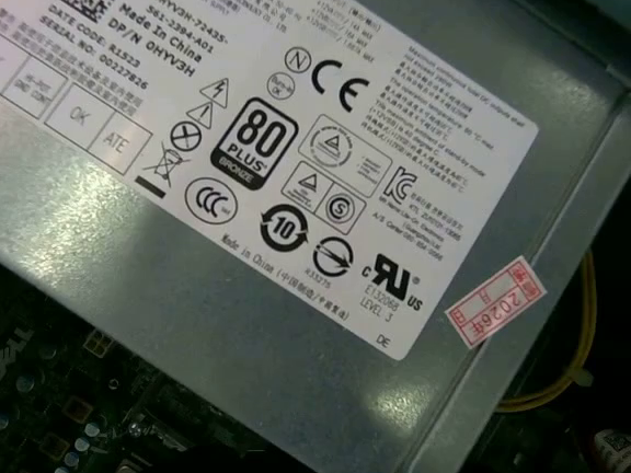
Sanity check: how long is the small red-and-white sticker at x=483, y=312 really? Give it in cm.
Answer:
1.5
